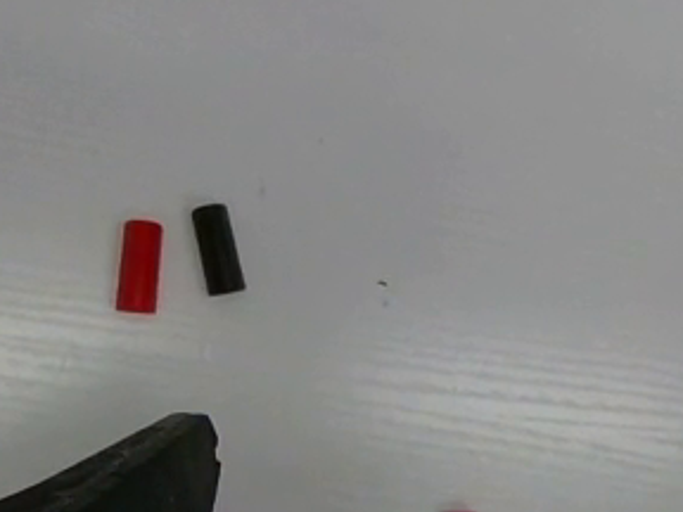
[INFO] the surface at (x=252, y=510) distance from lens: 32 cm
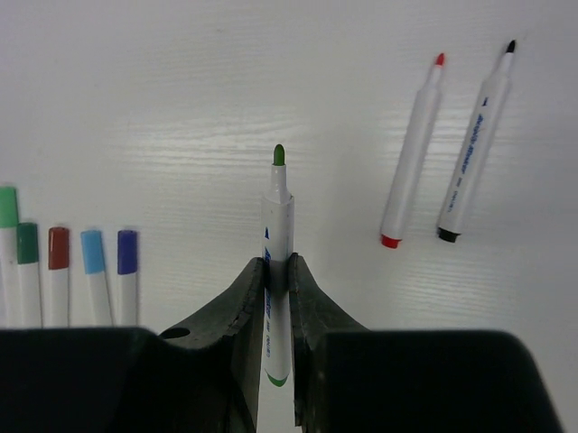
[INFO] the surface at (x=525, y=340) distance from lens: 21 cm
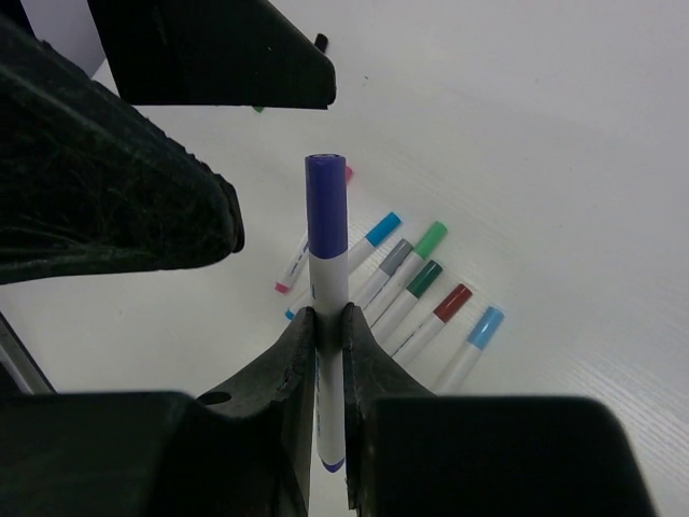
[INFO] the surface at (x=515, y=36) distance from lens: 34 cm
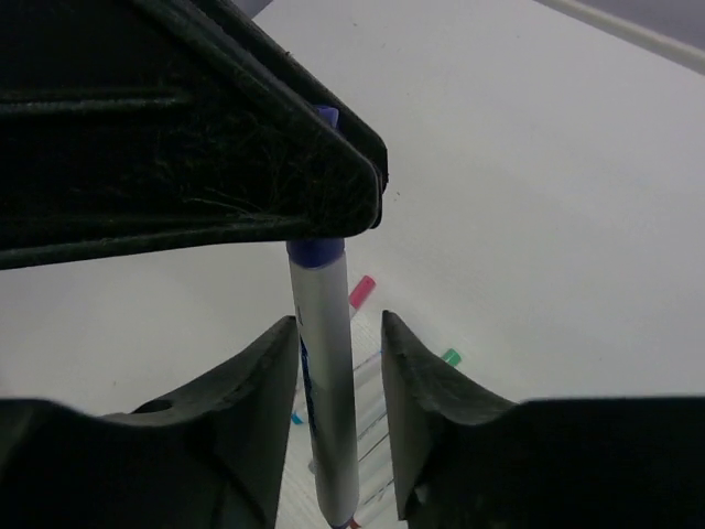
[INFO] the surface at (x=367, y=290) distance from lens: 38 cm
